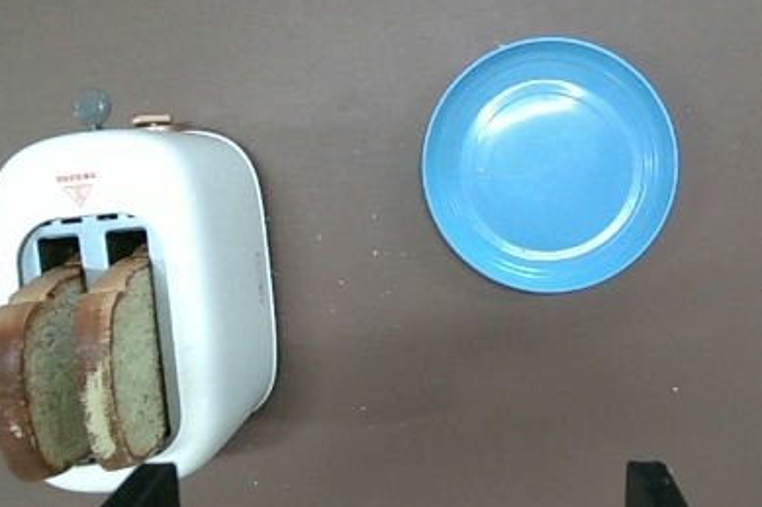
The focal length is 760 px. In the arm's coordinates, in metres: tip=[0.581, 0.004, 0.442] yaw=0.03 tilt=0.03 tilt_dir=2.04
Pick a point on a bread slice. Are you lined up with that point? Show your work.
Bread slice: pixel (30, 359)
Spot straight below the gripper: (447, 237)
Error right in the picture ≈ -0.212 m
Error up in the picture ≈ -0.036 m
Picture right, in the arm's axes = (cos(yaw), sin(yaw)) = (cos(0.03), sin(0.03)) = (1.000, 0.030)
Picture up, in the arm's axes = (-sin(yaw), cos(yaw)) = (-0.030, 1.000)
Move = error right × picture right + error up × picture up = -0.212 × (1.000, 0.030) + (-0.036) × (-0.030, 1.000) = (-0.211, -0.042) m
New position = tip + move = (0.581, 0.004) + (-0.211, -0.042) = (0.370, -0.038) m
Length of the move = √((-0.211)² + (-0.042)²) = 0.215 m
Lined up (within 0.02 m)? 0.215 ≥ 0.02, so no
